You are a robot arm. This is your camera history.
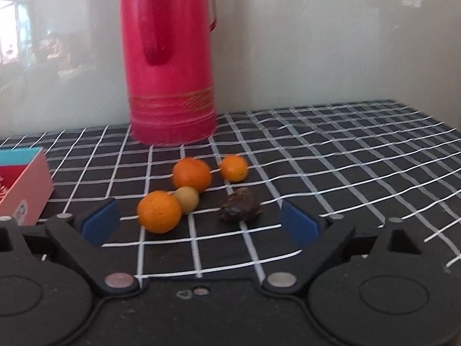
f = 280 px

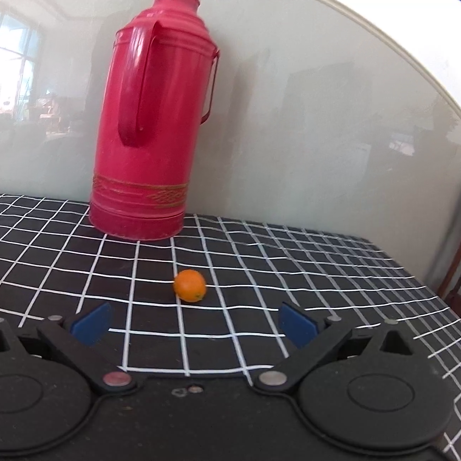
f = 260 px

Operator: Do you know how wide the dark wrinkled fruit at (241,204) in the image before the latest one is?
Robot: 3.5 cm or so.
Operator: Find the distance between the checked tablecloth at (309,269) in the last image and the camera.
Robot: Around 36.9 cm.
